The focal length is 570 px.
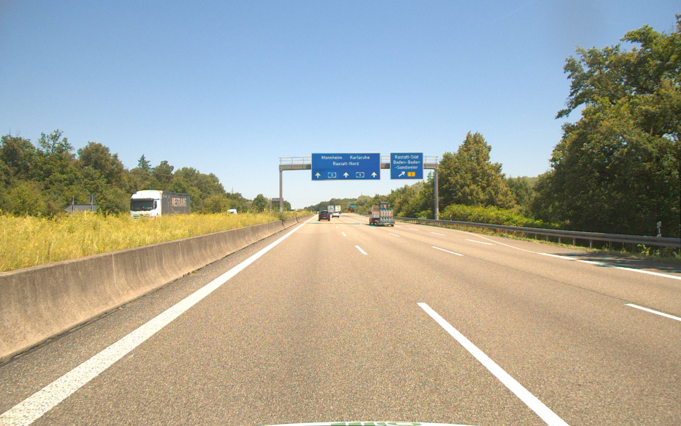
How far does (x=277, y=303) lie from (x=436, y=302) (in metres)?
2.74

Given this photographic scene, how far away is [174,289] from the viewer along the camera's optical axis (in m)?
11.2

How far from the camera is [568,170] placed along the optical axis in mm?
37040

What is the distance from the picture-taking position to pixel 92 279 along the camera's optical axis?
323 inches

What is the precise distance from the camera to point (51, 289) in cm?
696

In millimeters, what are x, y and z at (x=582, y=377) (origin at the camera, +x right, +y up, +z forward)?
(2265, -1532, 5473)

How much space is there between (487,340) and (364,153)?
70268 millimetres

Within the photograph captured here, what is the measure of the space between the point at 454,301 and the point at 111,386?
6420 millimetres

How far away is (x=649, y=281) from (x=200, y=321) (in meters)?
10.8

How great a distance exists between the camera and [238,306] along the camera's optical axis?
9.27m

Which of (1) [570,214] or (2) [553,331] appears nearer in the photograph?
(2) [553,331]

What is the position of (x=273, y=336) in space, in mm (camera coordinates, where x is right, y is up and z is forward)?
(-898, -1496, 7109)

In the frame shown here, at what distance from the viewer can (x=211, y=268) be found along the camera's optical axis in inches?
607

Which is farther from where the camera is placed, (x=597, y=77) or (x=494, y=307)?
(x=597, y=77)

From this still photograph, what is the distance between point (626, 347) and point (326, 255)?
569 inches

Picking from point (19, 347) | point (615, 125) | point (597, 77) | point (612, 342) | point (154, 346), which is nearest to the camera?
point (19, 347)

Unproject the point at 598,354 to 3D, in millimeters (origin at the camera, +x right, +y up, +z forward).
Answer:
(2784, -1525, 6325)

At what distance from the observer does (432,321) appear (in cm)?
829

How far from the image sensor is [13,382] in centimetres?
508

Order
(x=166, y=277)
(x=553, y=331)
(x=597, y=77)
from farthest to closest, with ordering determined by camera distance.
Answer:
(x=597, y=77), (x=166, y=277), (x=553, y=331)

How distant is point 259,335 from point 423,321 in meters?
2.46

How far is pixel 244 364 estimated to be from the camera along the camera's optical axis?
5.80 m

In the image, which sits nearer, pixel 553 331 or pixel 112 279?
pixel 553 331
